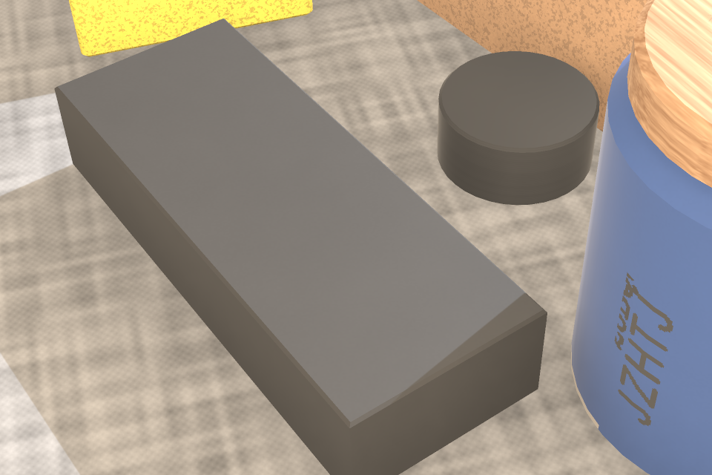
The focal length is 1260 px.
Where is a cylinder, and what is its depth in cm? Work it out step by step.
Position in the image: (517, 127)
Edges: (437, 125), (595, 130)
Apparent size = √((595 - 437)² + (130 - 125)²) = 158 px
Real size ≈ 4.9 cm
Depth = focal length · real size / apparent size = 1260 · 4.9 / 158 = 39.1 cm
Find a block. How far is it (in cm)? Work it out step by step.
Position in the image: (303, 252)
Edges: (200, 318), (384, 165)
Apparent size = √((384 - 200)² + (318 - 165)²) = 239 px
Real size ≈ 6.8 cm
Depth = focal length · real size / apparent size = 1260 · 6.8 / 239 = 35.8 cm
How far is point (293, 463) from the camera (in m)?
0.327
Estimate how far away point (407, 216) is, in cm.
34.4
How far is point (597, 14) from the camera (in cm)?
39.3
